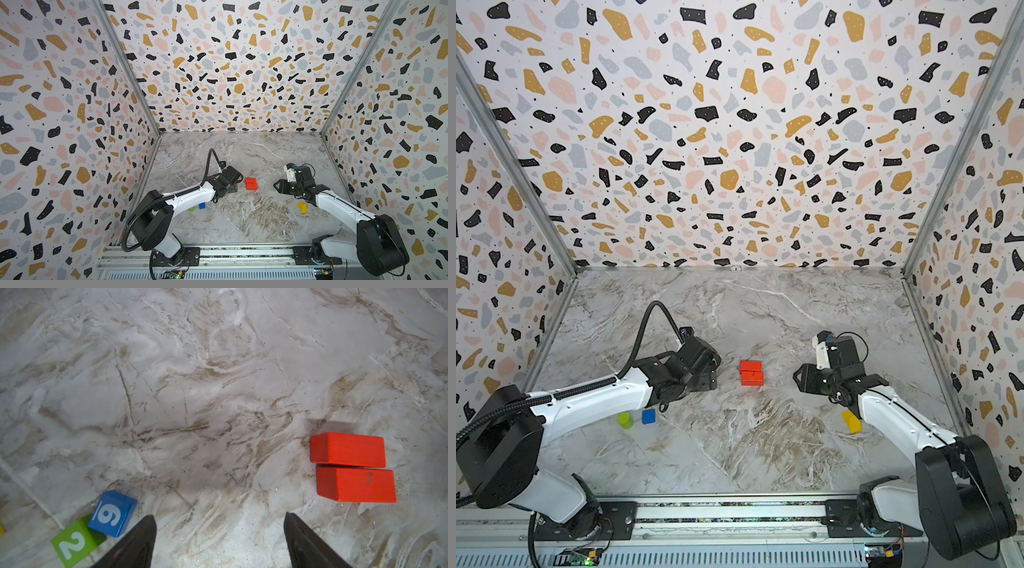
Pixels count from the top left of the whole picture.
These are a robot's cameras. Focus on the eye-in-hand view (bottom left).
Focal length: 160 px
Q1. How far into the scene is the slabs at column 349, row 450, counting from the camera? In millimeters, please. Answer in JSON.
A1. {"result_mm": 155}

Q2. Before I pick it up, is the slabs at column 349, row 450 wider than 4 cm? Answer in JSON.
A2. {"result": false}

